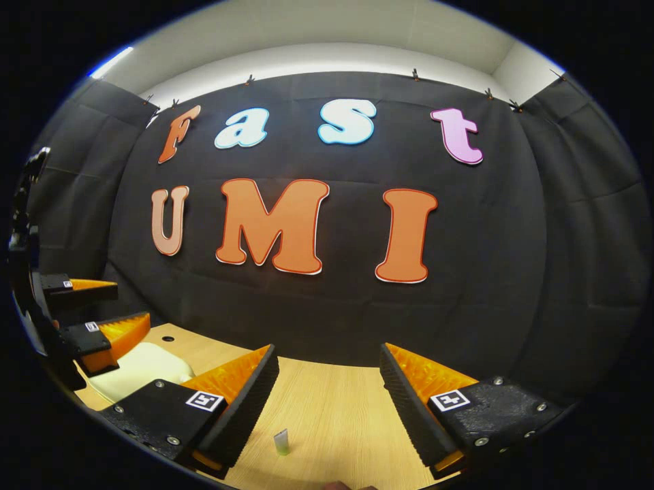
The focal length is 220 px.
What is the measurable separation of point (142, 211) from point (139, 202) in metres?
0.063

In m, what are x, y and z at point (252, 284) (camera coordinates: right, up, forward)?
(-0.224, -0.132, 0.640)

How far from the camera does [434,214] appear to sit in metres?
0.555

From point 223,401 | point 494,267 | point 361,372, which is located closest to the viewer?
point 223,401

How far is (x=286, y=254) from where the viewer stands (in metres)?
0.612

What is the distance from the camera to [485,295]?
538 mm

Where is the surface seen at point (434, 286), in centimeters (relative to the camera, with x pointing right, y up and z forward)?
(30.0, -12.4, 56.2)

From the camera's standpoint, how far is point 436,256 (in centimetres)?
55.8

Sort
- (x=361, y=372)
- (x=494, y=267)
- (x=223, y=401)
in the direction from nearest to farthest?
(x=223, y=401), (x=494, y=267), (x=361, y=372)

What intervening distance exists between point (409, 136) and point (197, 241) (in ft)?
2.527

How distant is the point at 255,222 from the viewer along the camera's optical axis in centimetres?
62.3

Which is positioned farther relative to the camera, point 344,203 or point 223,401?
point 344,203

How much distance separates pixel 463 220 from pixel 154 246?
108.9 centimetres

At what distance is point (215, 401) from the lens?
5.7cm

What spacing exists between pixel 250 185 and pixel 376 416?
32.07 inches

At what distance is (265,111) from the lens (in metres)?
0.630

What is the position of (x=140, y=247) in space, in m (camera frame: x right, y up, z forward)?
(-0.796, 0.016, 0.716)

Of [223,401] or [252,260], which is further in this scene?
[252,260]

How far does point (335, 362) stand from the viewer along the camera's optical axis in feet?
2.068

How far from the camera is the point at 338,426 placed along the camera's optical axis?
1.163 feet

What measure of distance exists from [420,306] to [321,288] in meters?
0.286

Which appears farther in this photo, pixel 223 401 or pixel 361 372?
pixel 361 372

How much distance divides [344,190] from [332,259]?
0.211 metres
